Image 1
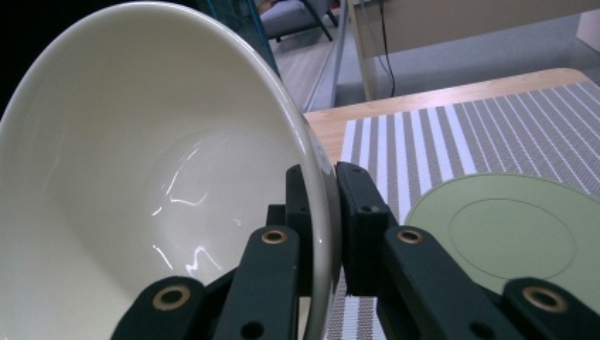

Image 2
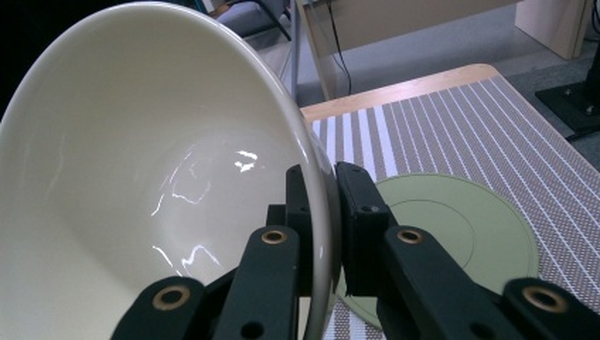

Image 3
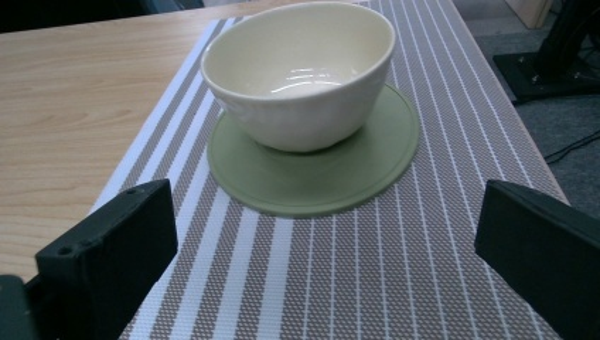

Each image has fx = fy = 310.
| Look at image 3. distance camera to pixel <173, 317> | 16.1 cm |
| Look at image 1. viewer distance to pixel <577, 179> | 27.5 cm |
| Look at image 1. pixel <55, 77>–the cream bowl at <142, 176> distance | 6.4 cm |
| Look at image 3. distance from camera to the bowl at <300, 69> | 25.1 cm |
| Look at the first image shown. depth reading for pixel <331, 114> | 51.2 cm |
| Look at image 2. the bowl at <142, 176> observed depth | 18.0 cm |
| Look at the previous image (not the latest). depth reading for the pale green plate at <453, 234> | 24.7 cm |
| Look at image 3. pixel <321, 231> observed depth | 18.1 cm |
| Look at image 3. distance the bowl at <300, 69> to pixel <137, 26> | 34.0 cm |
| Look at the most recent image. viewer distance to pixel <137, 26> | 45.3 cm |
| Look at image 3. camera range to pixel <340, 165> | 20.6 cm |
